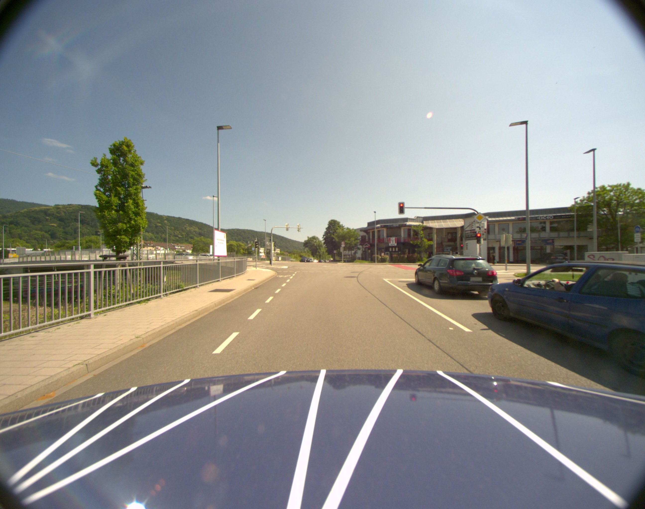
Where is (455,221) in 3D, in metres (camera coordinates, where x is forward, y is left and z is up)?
(42.29, -24.53, 6.62)

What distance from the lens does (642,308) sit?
2.83m

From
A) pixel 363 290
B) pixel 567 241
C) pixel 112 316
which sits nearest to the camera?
pixel 112 316

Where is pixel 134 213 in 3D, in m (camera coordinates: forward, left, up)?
(7.67, 6.41, 1.47)

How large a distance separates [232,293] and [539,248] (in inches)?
2011

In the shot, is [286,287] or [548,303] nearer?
[548,303]

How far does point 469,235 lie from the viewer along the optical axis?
3822 cm

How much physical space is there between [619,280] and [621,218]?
42643mm

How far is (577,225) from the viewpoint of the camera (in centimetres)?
3220

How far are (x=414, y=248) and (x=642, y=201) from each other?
28.0 metres

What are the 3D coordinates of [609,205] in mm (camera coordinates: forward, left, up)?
(32847, -41491, 7396)

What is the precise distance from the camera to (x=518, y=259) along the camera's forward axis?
38.1 metres

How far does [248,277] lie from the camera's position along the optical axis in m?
15.7

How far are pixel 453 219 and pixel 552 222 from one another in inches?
626

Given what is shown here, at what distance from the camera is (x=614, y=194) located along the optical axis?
30.1m

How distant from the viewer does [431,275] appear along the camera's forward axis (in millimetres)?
9010

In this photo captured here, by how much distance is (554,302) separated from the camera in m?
3.78

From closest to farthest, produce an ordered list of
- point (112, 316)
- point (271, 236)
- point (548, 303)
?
1. point (548, 303)
2. point (112, 316)
3. point (271, 236)

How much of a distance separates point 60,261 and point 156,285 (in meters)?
59.4

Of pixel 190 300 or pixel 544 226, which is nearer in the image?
pixel 190 300

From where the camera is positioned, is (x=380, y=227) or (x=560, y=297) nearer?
(x=560, y=297)

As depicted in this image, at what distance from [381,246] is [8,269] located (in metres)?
90.6

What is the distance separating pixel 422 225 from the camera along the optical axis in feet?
129
